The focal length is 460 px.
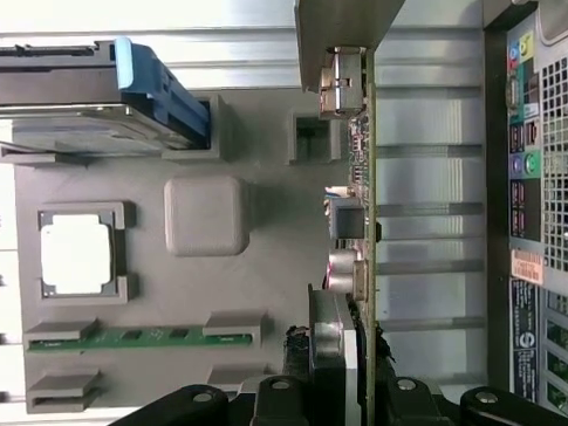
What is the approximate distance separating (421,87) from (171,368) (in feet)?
0.819

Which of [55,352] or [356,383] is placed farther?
[55,352]

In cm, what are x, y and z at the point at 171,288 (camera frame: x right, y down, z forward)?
(-7.4, 5.0, 30.9)

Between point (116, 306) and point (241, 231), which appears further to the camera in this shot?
point (116, 306)

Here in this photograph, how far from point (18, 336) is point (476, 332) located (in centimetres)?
31.1

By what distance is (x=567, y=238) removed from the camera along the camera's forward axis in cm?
22.6

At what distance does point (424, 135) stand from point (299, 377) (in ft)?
0.753

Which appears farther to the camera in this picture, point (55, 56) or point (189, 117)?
point (189, 117)

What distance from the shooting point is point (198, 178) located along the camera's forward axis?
0.167 metres

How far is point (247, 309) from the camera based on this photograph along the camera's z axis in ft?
1.013

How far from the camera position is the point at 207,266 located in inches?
12.13

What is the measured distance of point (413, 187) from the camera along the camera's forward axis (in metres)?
0.306

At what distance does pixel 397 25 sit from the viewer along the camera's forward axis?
302 mm

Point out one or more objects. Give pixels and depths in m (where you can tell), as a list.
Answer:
- gpu [370, 194]
- memory stick [139, 336]: 0.296 m
- processor chip [75, 252]: 0.293 m

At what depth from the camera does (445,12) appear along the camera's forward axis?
0.300 meters

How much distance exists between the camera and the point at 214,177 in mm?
167

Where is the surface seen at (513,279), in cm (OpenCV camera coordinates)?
(14.9, 4.3, 29.0)

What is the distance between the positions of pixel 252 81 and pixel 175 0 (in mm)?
74
